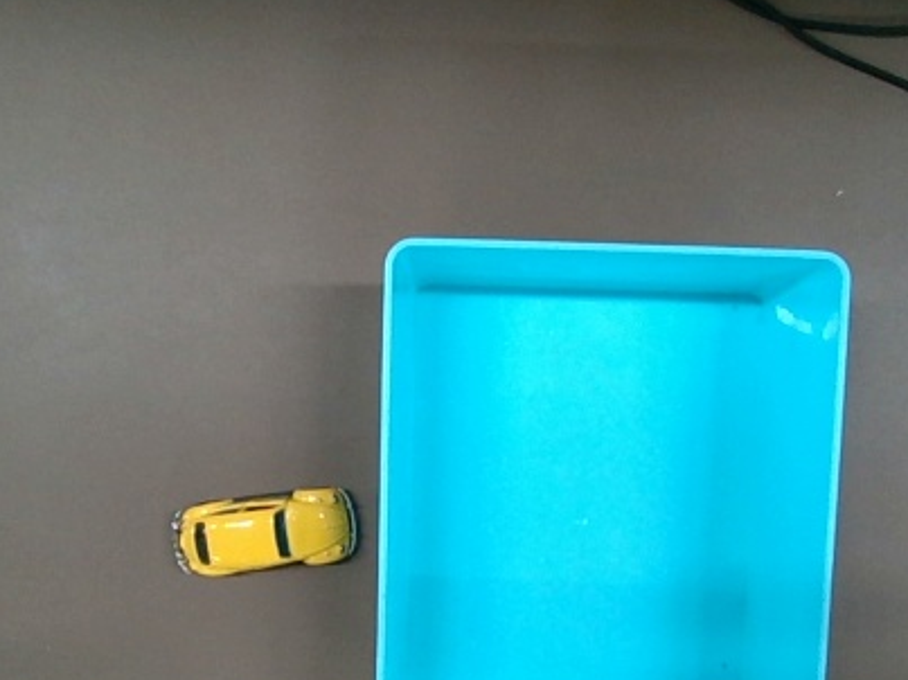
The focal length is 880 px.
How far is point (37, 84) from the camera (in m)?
0.539
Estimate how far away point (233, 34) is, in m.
0.538
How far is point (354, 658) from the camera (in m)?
0.567
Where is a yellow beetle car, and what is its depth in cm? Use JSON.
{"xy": [248, 534], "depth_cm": 52.1}
